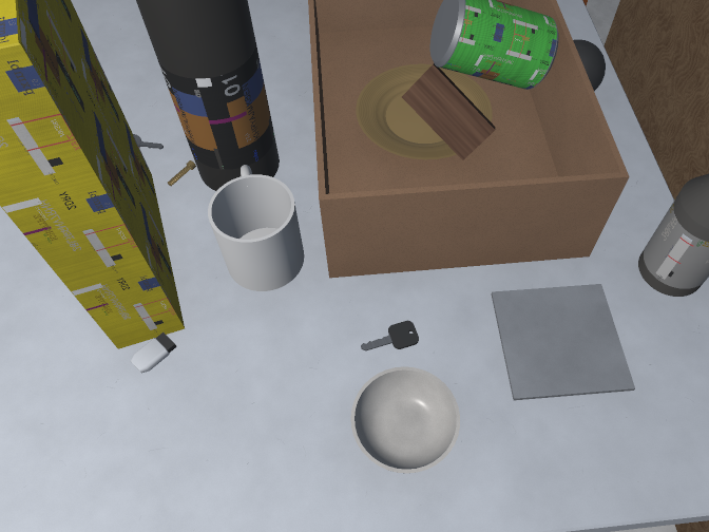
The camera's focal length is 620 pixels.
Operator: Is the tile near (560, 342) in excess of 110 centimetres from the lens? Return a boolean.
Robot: false
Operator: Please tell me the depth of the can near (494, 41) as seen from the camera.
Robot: 58.4 centimetres
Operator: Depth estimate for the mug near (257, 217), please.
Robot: 62.3 centimetres
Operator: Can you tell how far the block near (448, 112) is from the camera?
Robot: 63.2 centimetres
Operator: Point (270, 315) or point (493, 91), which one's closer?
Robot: point (270, 315)
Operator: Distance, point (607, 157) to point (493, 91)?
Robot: 24.0 centimetres
